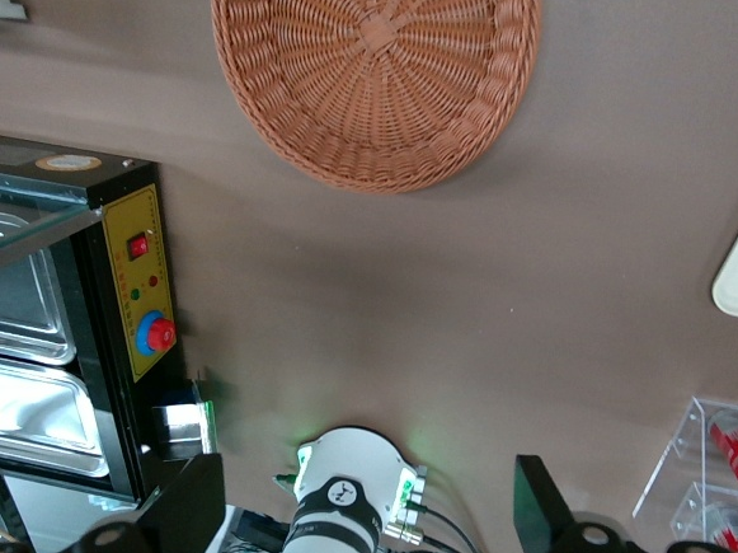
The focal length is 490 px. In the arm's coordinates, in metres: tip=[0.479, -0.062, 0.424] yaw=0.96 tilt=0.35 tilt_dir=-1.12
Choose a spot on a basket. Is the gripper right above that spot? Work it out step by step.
Basket: at (376, 81)
Spot straight below the gripper: (464, 177)
Gap right in the image: about -0.091 m
Gap up in the image: about 0.095 m
Image right, in the arm's axes = (cos(yaw), sin(yaw)) = (cos(0.96), sin(0.96)) = (0.574, 0.819)
Image up, in the arm's axes = (-sin(yaw), cos(yaw)) = (-0.819, 0.574)
Move = gap right * image right + gap up * image up = -0.091 * (0.574, 0.819) + 0.095 * (-0.819, 0.574) = (-0.130, -0.020) m
Target = tip + move = (0.479, -0.062) + (-0.130, -0.020) = (0.349, -0.082) m
Distance to move = sqrt((-0.130)^2 + (-0.020)^2) = 0.132 m
Lined up (within 0.02 m)? 0.132 >= 0.02, so no
